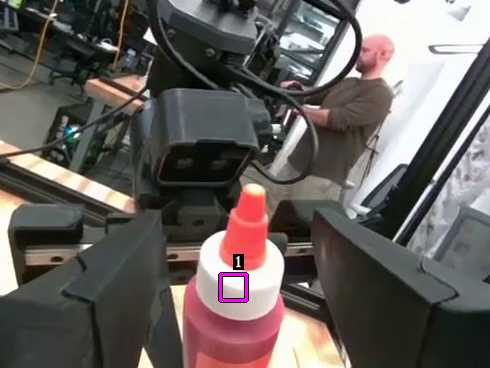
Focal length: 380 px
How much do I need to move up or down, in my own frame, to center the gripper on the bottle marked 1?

14 millimetres down

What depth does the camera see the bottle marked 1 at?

106 millimetres

